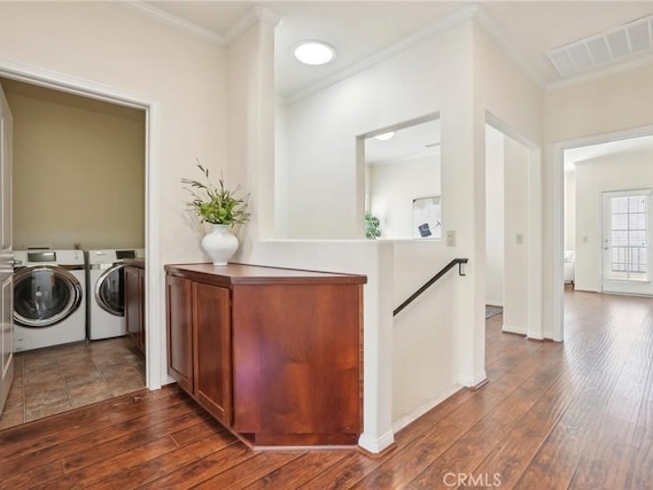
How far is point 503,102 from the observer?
289 cm

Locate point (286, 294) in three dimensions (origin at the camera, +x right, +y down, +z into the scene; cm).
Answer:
(-20, 25, 174)

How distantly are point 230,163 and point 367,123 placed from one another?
4.46 ft

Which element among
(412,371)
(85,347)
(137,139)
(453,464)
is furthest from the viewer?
(137,139)

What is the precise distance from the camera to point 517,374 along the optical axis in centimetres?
272

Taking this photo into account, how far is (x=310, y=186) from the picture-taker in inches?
156

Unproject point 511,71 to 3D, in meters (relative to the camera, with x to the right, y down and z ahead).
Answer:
(1.65, -1.54, 3.03)

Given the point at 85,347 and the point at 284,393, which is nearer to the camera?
the point at 284,393

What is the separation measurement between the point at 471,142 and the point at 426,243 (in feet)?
2.60

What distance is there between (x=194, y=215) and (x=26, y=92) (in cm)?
247

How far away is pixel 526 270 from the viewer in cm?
381

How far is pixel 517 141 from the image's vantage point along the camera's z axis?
360 centimetres

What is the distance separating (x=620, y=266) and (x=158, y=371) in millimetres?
8121

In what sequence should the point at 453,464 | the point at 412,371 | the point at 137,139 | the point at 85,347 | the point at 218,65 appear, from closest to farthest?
the point at 453,464 < the point at 412,371 < the point at 218,65 < the point at 85,347 < the point at 137,139

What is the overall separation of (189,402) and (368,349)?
4.47ft

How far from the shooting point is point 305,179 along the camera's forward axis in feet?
13.2

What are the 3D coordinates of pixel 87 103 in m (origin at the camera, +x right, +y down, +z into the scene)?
(-2.59, -1.54, 3.85)

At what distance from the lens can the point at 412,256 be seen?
7.72 feet

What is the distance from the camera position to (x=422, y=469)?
1.58 meters

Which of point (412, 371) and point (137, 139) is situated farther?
point (137, 139)

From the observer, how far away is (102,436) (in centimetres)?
191

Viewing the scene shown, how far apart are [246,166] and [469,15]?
1.97 m

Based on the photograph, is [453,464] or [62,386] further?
[62,386]
